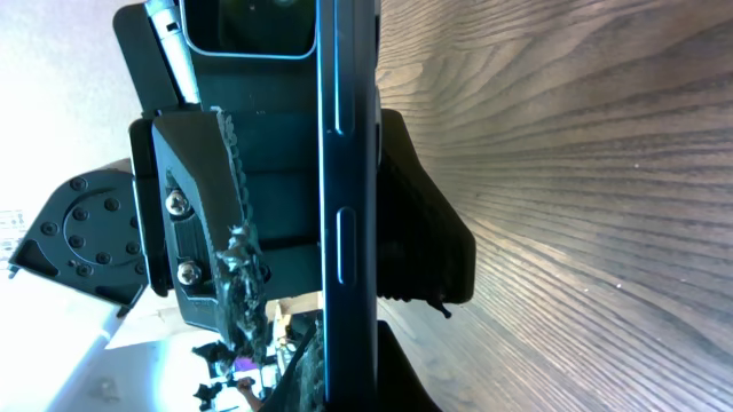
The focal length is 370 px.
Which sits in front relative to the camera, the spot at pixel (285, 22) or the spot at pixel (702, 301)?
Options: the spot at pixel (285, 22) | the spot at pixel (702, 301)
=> the spot at pixel (285, 22)
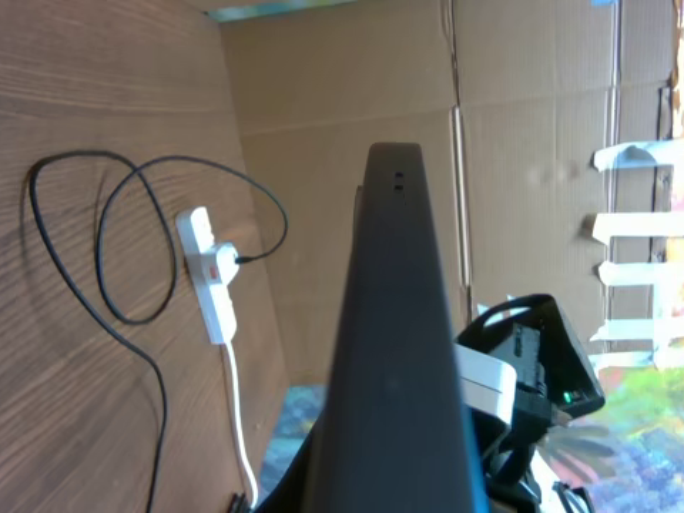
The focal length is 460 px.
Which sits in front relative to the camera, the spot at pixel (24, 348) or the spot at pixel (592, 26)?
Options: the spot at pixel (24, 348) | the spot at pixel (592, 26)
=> the spot at pixel (24, 348)
